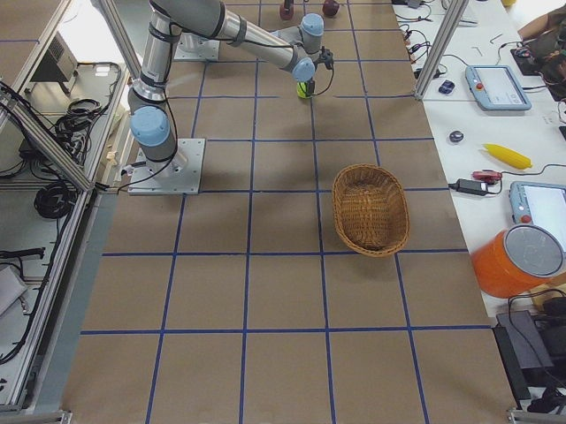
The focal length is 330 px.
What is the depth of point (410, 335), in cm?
93.3
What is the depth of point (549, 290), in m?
1.050
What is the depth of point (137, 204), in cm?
115.5
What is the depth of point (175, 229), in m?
1.111
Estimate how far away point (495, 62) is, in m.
1.633
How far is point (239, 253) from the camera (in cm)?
106.4
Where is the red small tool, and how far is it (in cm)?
(484, 176), 128.2 cm
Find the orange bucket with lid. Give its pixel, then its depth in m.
(508, 261), 0.920 m
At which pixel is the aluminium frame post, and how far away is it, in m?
(419, 93), 1.377 m
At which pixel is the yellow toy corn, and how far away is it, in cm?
(505, 155), 130.6 cm
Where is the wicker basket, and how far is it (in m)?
(376, 223), 1.094 m
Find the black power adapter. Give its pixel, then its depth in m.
(476, 187), 1.256 m
